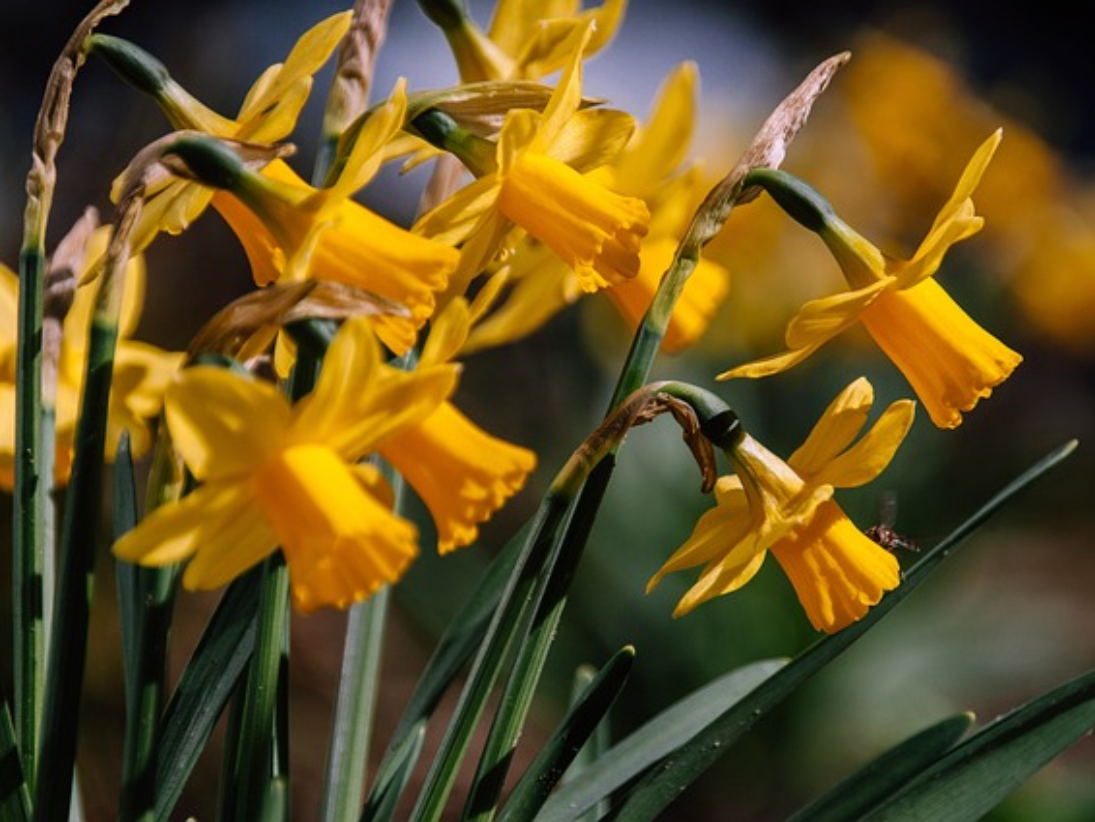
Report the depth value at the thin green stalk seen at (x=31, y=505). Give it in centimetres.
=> 38.2 cm
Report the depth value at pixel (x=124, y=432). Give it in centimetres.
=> 43.9 cm
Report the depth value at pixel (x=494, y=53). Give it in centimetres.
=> 42.4 cm
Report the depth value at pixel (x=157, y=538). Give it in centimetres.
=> 31.6 cm
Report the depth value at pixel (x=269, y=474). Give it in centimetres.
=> 32.4 cm
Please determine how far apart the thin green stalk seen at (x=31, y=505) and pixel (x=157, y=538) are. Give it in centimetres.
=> 7.4 cm
